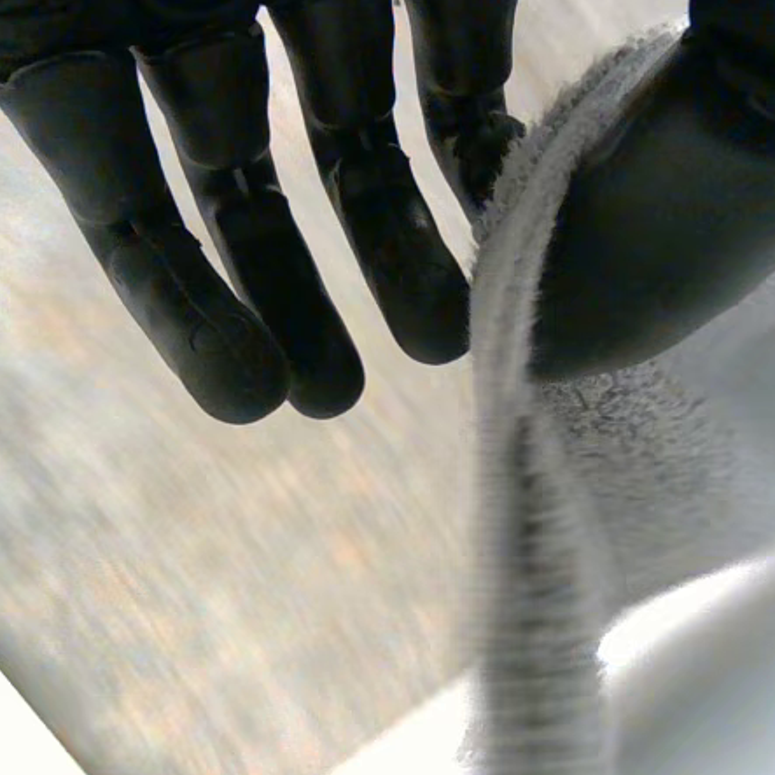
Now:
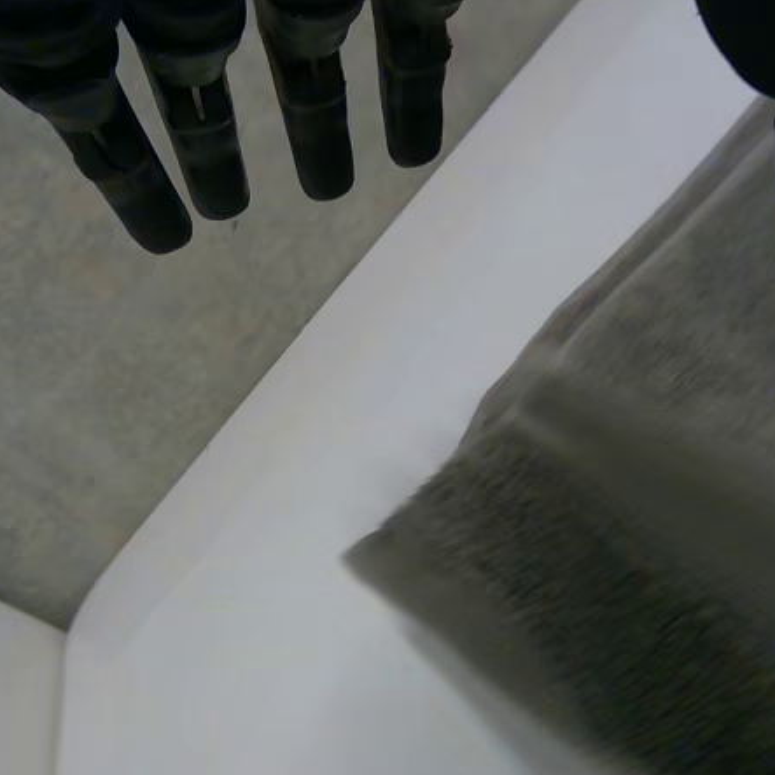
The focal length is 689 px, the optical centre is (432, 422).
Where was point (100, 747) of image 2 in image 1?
out of view
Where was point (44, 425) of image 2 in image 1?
[251, 674]
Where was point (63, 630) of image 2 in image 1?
out of view
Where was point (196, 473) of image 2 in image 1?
[376, 769]
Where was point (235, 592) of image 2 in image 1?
out of view
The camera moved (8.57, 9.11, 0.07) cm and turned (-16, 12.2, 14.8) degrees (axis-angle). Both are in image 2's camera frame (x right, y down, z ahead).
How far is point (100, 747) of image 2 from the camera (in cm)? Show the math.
Same point in image 1: out of view, so can't triangulate
Depth ≈ 38.8 cm
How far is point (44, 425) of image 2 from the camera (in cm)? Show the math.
Same point in image 1: (251, 674)
Lens distortion: small
Without the rotation = (251, 674) rotated by (16, -12.2, -14.8) degrees = (151, 539)
Parallax in y = 539 - 425 = 114 px
Pixels from centre = 539 - 422 = 117 px
Depth = (focal length * move down - pixels from centre * move ahead) / parallax = (689 * 9.11 - 117 * 0.07) / 114 = (6276.79 - 8.19) / 114 = 6268.6 / 114 = 55.0 cm
